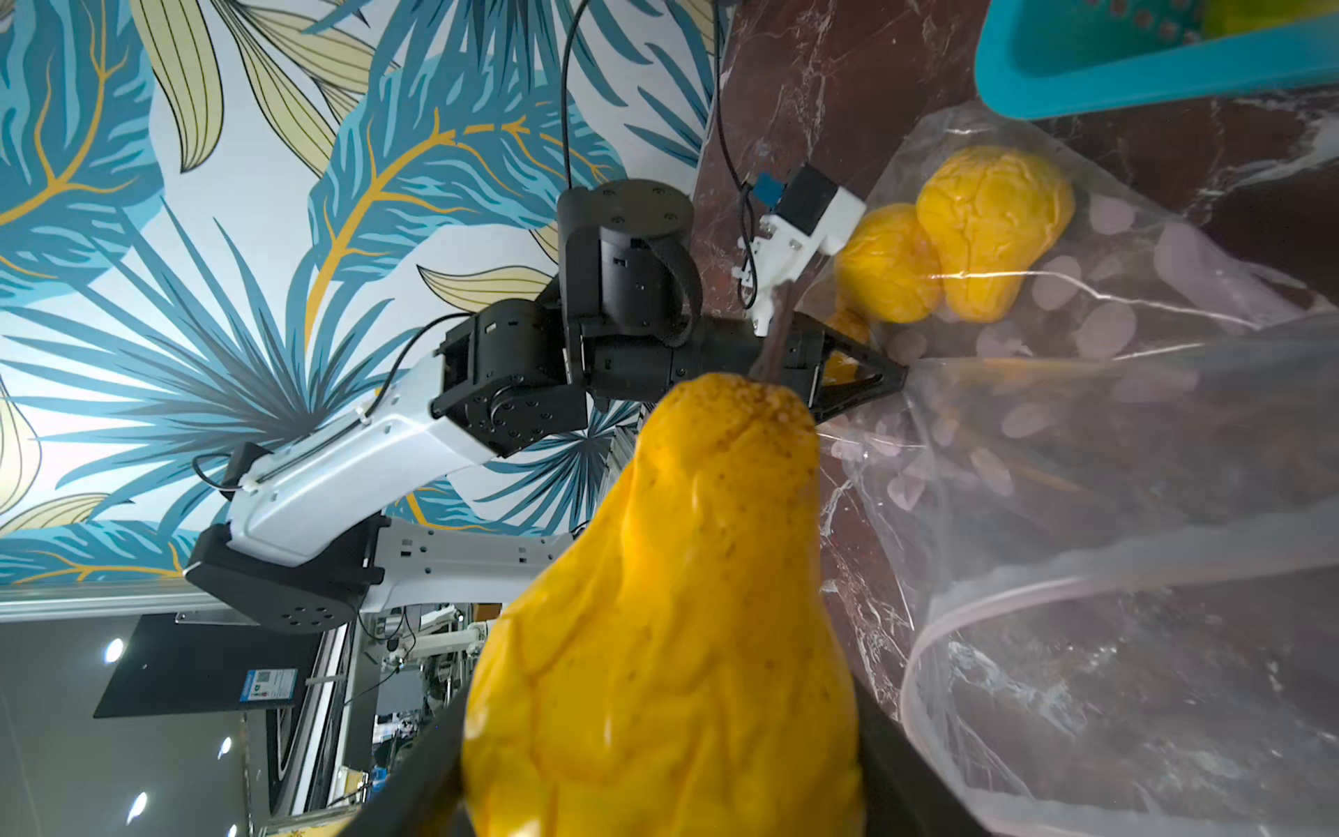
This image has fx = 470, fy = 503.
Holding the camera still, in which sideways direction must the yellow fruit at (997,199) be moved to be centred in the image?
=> left
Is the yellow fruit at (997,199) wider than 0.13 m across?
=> no
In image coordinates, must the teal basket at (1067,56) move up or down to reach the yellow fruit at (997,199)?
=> down
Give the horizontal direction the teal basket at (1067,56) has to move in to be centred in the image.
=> left
